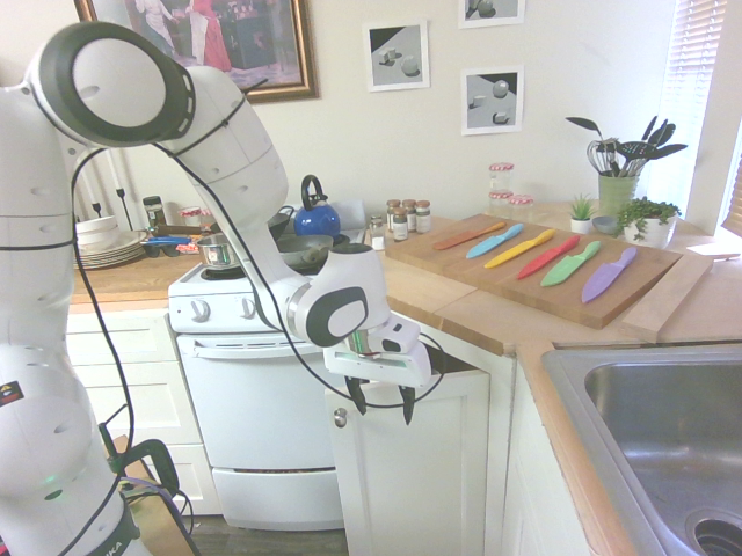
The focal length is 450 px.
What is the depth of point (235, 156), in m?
0.506
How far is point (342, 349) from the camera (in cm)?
81.7
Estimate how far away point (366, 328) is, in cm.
73.7
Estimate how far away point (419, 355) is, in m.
0.746
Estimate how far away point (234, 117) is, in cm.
49.8
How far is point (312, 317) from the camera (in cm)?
64.6
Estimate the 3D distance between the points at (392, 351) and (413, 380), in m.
0.067
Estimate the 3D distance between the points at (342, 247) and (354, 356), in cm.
21.6
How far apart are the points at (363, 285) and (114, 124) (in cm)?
40.4
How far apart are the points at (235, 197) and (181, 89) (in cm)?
13.7
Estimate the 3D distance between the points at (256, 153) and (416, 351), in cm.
40.3
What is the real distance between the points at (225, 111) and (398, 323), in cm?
42.3
